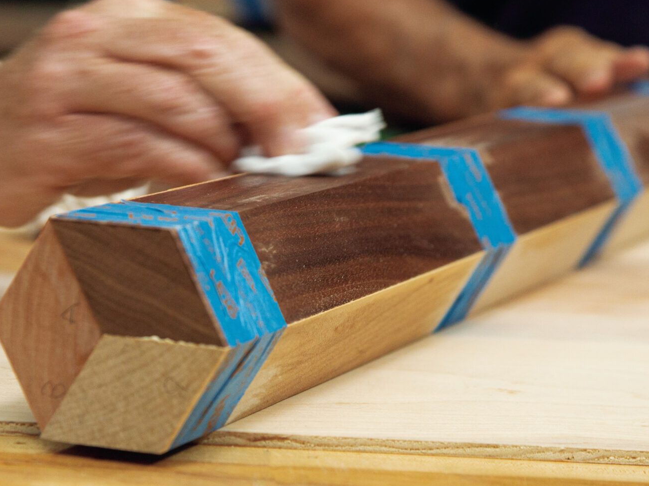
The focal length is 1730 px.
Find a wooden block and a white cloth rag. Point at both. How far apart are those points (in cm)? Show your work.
Wooden block: pixel (335, 261), depth ~ 64.6 cm
White cloth rag: pixel (319, 147), depth ~ 69.6 cm
Offset in the image plane ~ 4.6 cm
Depth offset = 69.6 - 64.6 = 5.0 cm
Distance = sqrt(offset in the image plane**2 + depth offset**2) = sqrt(4.6**2 + 5.0**2) = 6.8 cm
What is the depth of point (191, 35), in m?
0.686
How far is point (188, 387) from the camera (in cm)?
58.1
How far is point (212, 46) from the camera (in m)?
0.686
